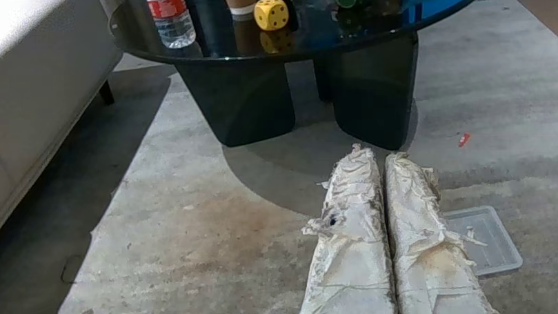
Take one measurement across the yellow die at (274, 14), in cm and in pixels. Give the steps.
Actual size ≈ 6.6 cm
Endpoints: (254, 14), (288, 14)
Size in pixels = 288 - 254 = 34 px
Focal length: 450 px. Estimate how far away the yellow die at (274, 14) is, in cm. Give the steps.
Distance from the camera = focal length × actual size / size in pixels = 450 × 6.6 / 34 = 87.4 cm
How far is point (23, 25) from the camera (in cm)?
115.7
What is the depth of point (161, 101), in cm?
166.3
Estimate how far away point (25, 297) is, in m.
1.012
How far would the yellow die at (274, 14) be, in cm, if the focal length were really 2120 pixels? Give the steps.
Distance from the camera = focal length × actual size / size in pixels = 2120 × 6.6 / 34 = 411.5 cm
